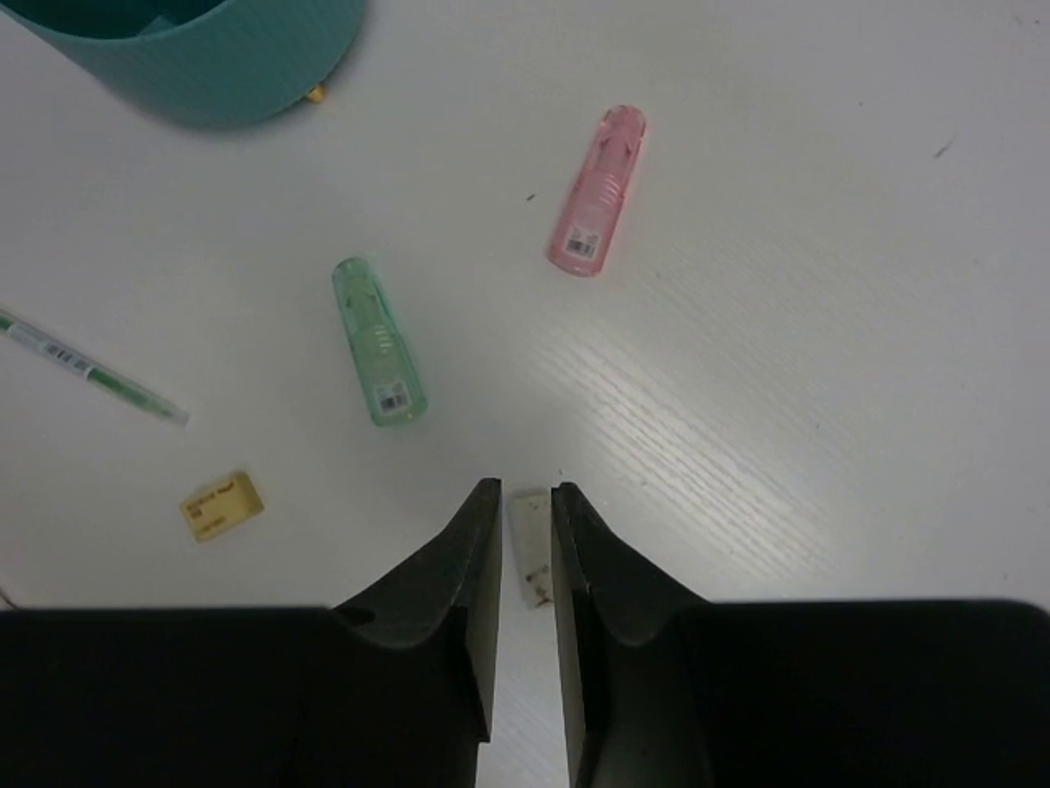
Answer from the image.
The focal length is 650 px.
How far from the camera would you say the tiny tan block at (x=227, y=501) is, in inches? About 12.4in from the camera.
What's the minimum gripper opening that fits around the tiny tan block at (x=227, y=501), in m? 0.023m wide.
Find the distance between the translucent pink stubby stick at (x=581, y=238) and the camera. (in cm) 30.9cm.
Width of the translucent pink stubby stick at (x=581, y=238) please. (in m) Probably around 0.025m.
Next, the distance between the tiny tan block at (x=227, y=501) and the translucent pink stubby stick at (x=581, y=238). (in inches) About 8.4in, straight-line.
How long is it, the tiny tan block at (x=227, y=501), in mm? Somewhere around 36mm.
